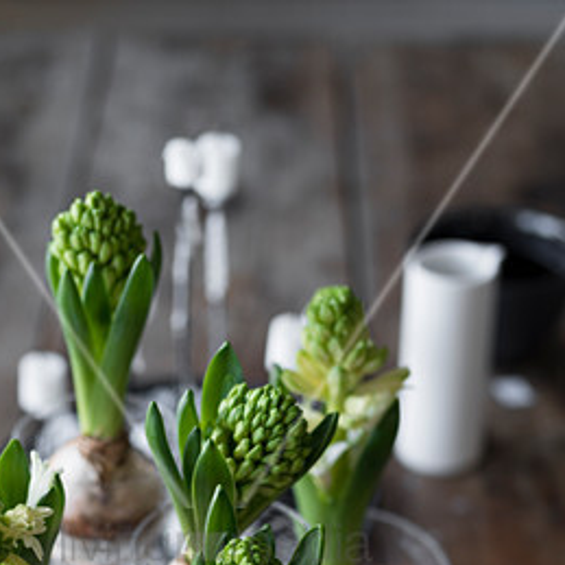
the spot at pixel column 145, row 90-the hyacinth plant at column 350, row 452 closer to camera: The hyacinth plant at column 350, row 452
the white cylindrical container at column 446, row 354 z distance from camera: 1.05 meters
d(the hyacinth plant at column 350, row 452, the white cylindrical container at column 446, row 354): 0.29 meters
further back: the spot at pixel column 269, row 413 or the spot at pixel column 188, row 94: The spot at pixel column 188, row 94
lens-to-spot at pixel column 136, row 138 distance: 1.38 meters
